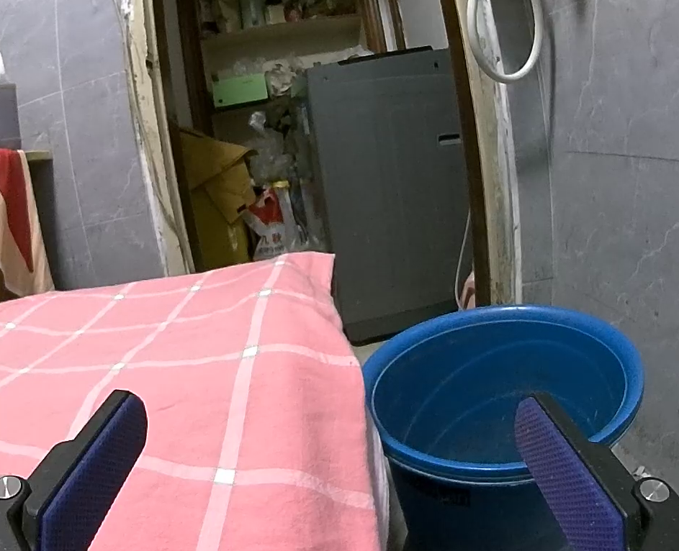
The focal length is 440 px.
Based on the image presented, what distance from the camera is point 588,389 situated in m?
0.408

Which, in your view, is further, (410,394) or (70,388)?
(410,394)

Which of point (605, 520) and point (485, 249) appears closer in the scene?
point (605, 520)

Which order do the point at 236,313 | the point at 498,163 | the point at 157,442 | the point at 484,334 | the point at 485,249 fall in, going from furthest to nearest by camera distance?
the point at 485,249, the point at 498,163, the point at 484,334, the point at 236,313, the point at 157,442

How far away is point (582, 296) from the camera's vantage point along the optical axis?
2.812 ft

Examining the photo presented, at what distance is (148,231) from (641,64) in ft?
3.157

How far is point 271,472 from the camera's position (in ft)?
0.674

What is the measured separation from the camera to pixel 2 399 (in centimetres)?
25.4

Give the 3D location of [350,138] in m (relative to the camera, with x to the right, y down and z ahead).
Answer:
(0.031, -0.381, 1.194)

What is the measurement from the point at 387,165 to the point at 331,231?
0.817 ft

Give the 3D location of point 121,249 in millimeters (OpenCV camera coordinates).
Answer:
(-452, -53, 842)

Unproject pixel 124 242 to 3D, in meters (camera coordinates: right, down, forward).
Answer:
(-0.443, -0.068, 0.839)

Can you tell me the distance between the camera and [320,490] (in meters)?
0.206

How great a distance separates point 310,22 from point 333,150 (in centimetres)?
113.0

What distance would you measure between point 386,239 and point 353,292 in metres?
0.186

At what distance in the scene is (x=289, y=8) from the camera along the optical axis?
1.882 m

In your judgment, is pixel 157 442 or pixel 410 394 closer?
pixel 157 442

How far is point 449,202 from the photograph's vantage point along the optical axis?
1.293 metres

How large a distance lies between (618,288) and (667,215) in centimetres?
20.3

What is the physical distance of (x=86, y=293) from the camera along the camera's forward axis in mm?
519

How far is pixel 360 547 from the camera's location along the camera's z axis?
0.186 meters

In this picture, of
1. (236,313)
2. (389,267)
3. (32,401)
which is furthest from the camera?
(389,267)

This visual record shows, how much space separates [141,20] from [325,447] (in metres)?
0.885
